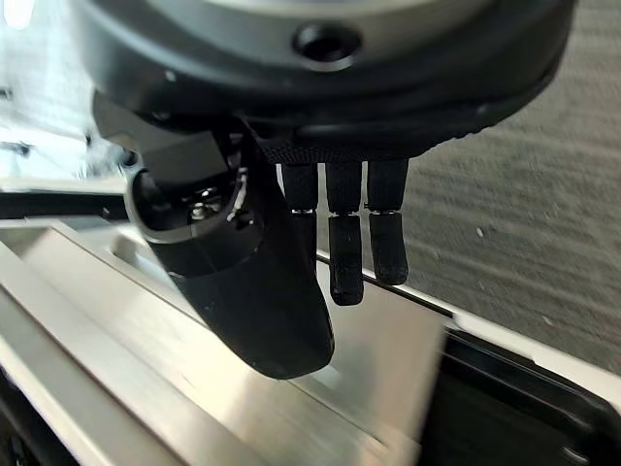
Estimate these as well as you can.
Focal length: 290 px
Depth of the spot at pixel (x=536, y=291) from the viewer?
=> 20.8 inches.
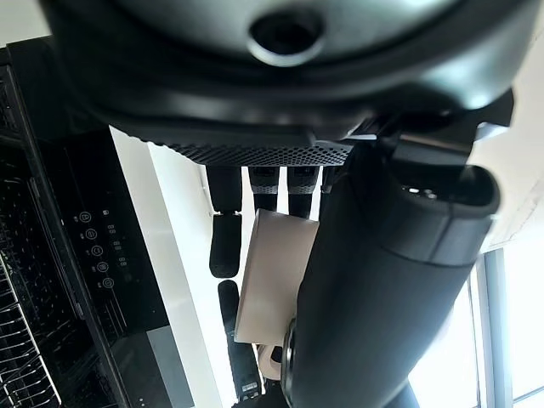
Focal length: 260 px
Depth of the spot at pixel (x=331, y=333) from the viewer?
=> 3.0 inches.
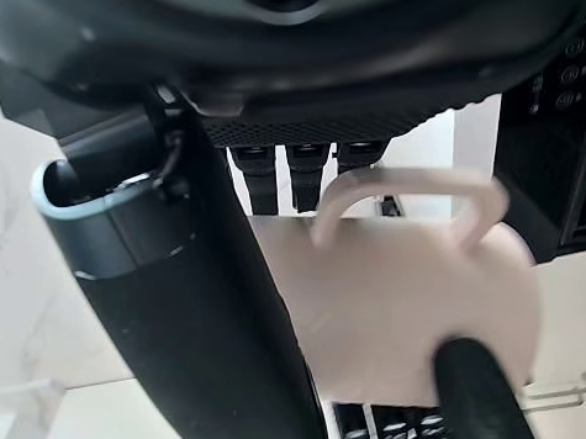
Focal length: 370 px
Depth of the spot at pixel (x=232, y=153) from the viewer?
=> 4.9 inches.
